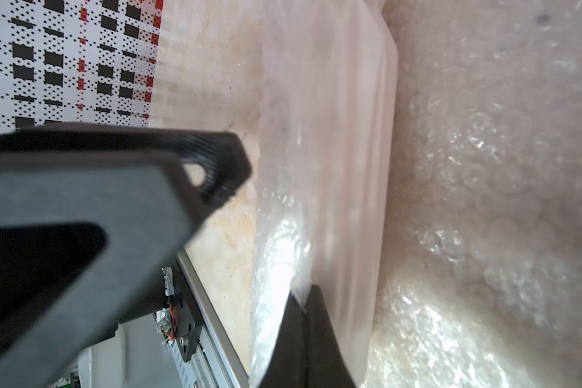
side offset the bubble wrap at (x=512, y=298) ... Right: 8.5 centimeters.
